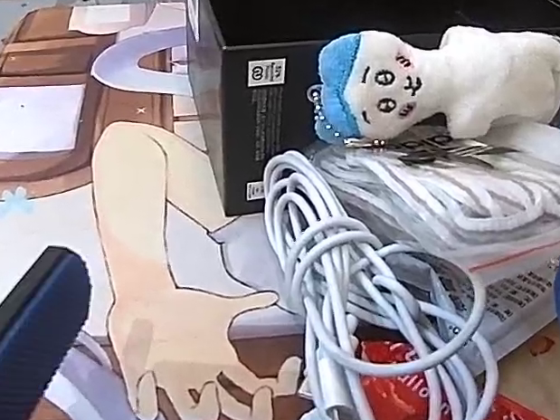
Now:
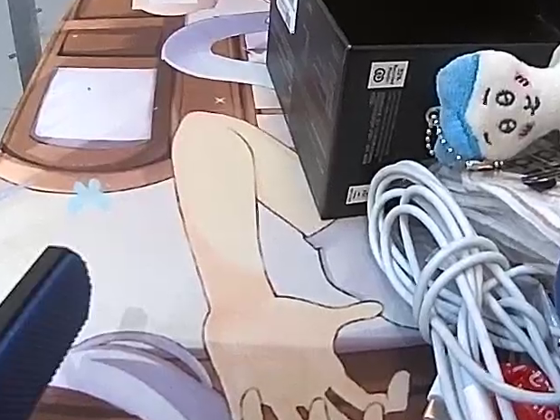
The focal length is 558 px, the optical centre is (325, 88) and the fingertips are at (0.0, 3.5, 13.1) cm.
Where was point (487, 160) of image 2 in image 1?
[365, 138]
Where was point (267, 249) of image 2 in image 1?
[171, 244]
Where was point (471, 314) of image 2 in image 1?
[330, 290]
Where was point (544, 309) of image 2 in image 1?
[430, 289]
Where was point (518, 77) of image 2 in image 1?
[400, 57]
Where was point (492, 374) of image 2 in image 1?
[342, 346]
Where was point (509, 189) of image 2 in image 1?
[384, 164]
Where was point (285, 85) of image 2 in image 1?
[201, 93]
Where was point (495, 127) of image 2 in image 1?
[373, 105]
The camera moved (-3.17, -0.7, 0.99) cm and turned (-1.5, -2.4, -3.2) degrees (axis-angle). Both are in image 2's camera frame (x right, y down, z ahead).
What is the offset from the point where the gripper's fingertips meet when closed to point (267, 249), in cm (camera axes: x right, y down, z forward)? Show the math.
In image 1: (171, 244)
Lens distortion: too large to triangulate
Estimated depth ≈ 19.3 cm
Right of the camera ≈ -2.1 cm
Down from the camera ≈ 5.7 cm
From the fingertips = (right, down, depth) - fingertips = (-2.1, 5.7, 19.3) - (0.0, 3.5, 13.1) = (-2.1, 2.2, 6.2) cm
Between the fingers? no
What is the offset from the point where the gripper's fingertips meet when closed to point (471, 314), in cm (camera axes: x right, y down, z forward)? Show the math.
In image 1: (330, 290)
Lens distortion: too large to triangulate
Estimated depth ≈ 12.5 cm
Right of the camera ≈ 3.6 cm
Down from the camera ≈ 5.5 cm
From the fingertips = (right, down, depth) - fingertips = (3.6, 5.5, 12.5) - (0.0, 3.5, 13.1) = (3.6, 2.0, -0.6) cm
Between the fingers? maybe
